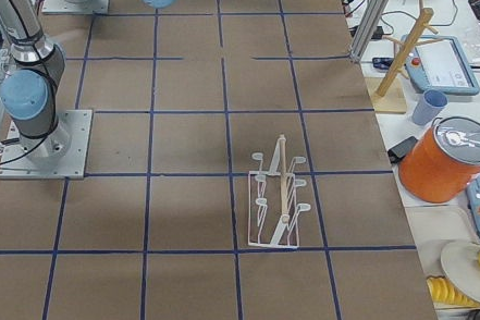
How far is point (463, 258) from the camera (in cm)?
110.0
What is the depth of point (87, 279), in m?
1.03
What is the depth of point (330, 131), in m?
1.25
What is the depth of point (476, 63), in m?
1.50
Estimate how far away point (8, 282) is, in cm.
102.4
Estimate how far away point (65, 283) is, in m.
1.02
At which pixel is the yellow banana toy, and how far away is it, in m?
(442, 290), 1.042 m
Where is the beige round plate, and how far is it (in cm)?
(459, 263), 108.6 cm
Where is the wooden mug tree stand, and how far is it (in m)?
(403, 50), 1.254 m
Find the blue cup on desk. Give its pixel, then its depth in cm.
(431, 103), 130.1 cm
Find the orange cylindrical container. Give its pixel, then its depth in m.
(454, 150), 1.057 m
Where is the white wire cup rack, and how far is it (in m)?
(272, 206), 1.119 m
